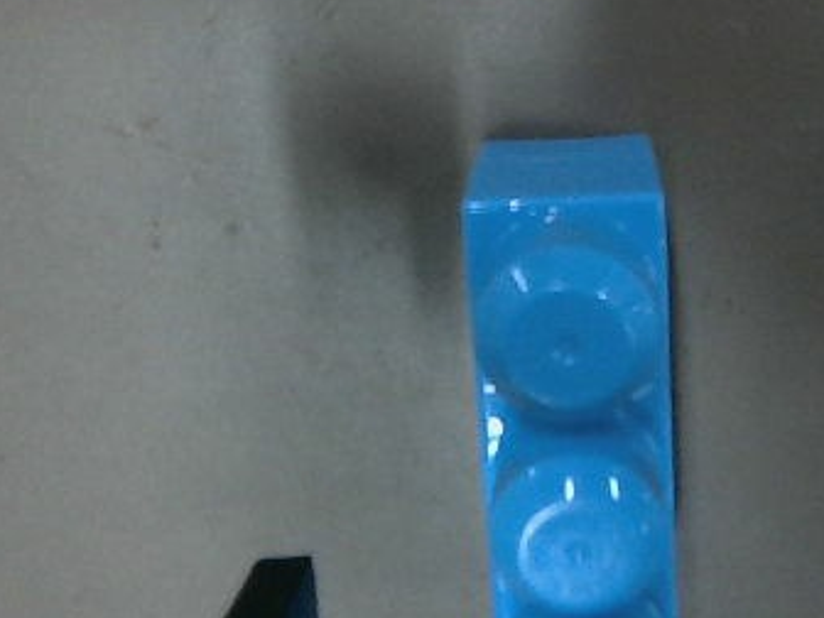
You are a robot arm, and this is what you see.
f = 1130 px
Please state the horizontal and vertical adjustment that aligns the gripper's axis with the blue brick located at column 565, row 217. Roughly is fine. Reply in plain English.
Go 1 cm left and 5 cm up.

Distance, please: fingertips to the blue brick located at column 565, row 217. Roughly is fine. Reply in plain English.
That's about 5 cm.

